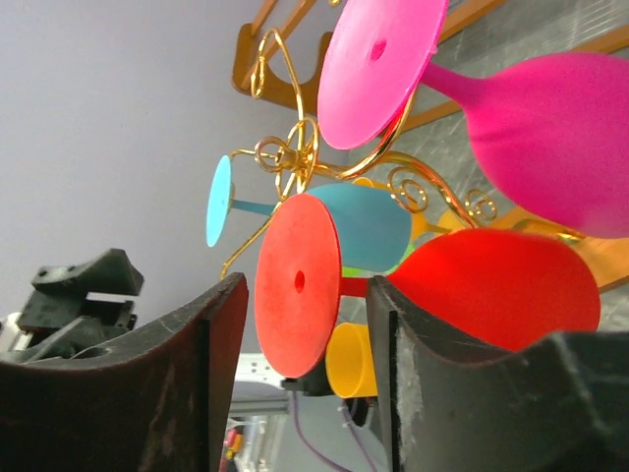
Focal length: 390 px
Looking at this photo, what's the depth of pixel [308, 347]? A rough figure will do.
The depth is 15 cm.
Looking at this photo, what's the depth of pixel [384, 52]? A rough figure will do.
The depth is 13 cm.
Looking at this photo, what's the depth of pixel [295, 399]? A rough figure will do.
The depth is 89 cm.
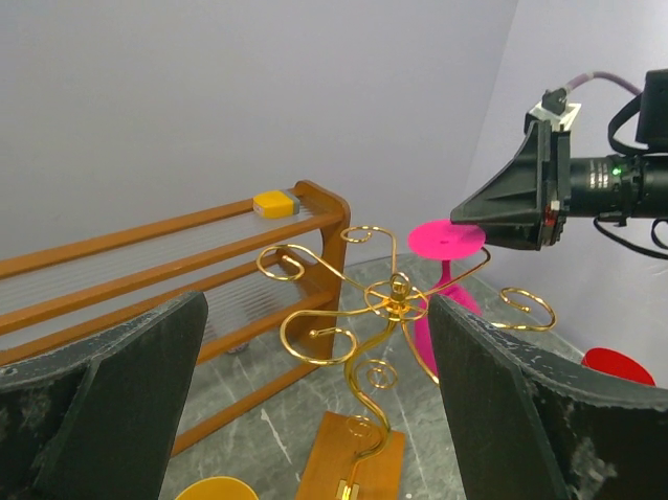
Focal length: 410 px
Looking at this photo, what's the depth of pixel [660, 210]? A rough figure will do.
The depth is 35 cm.
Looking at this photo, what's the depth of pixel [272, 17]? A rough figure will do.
The depth is 64 cm.
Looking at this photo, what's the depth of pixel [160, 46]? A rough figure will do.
The depth is 59 cm.
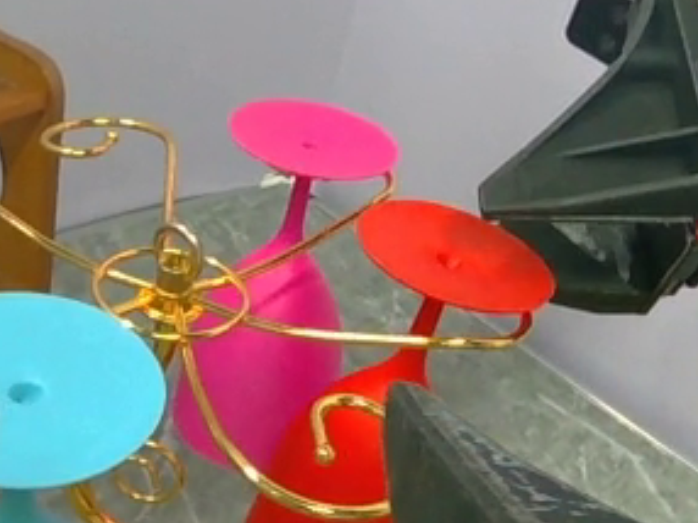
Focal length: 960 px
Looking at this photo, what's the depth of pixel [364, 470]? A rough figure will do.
The depth is 38 cm.
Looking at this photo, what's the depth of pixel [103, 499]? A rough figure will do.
The depth is 65 cm.
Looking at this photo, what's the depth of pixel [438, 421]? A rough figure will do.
The depth is 13 cm.
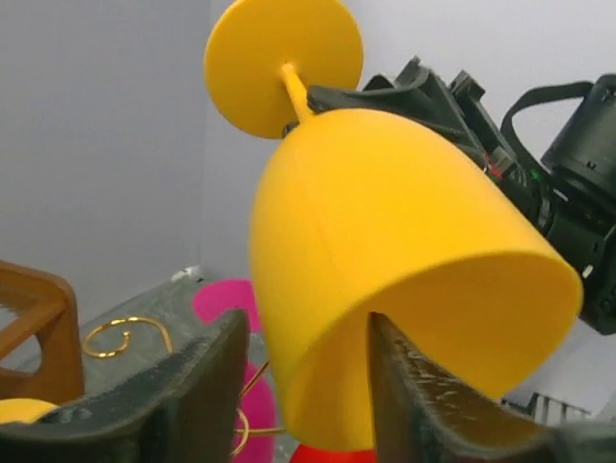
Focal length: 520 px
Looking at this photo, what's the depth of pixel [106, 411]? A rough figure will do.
The depth is 8 cm.
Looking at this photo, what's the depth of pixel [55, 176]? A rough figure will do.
The depth is 76 cm.
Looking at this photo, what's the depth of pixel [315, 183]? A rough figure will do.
The depth is 13 cm.
